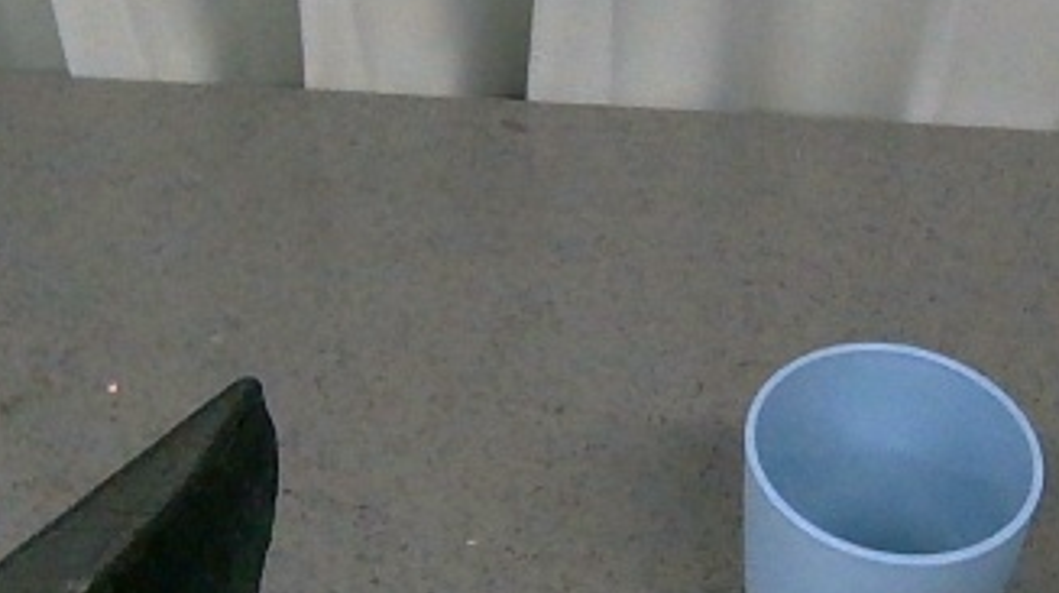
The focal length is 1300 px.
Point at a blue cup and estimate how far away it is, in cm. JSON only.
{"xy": [892, 461], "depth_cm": 39.5}
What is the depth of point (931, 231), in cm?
61.4
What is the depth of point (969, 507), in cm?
37.8
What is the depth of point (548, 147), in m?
0.674
